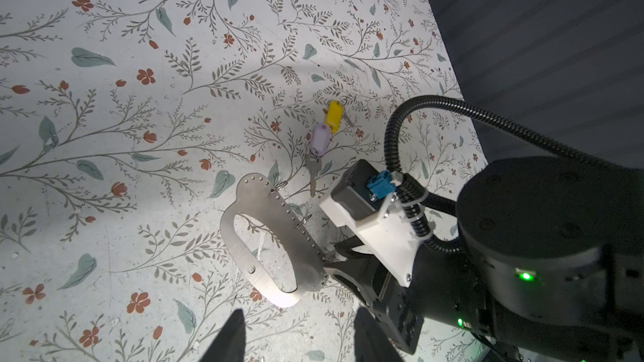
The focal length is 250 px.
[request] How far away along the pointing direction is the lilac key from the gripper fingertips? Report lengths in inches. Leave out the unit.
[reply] 10.4
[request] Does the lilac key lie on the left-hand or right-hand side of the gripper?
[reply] right
